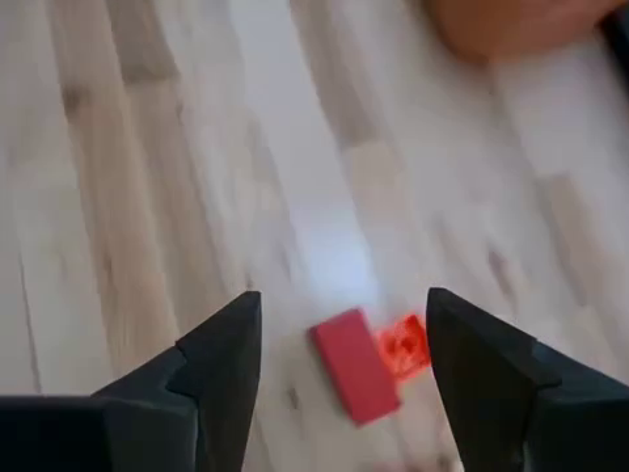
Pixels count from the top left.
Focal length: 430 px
camera range to the orange block seen at (x=406, y=344): 25.1 centimetres
farther from camera (the red block seen at (x=355, y=367) vs the wooden table seen at (x=67, y=197)): The wooden table
shallower of the spot at pixel (x=343, y=369) and the spot at pixel (x=336, y=87): The spot at pixel (x=343, y=369)
the spot at pixel (x=193, y=348) z distance from camera: 7.4 centimetres
the spot at pixel (x=299, y=332) z distance from camera: 26.8 centimetres
the red block seen at (x=355, y=367) / the wooden table seen at (x=67, y=197) distance: 21.5 centimetres
distance camera to the spot at pixel (x=43, y=171): 27.9 centimetres
distance from camera to the spot at pixel (x=80, y=218): 27.4 centimetres
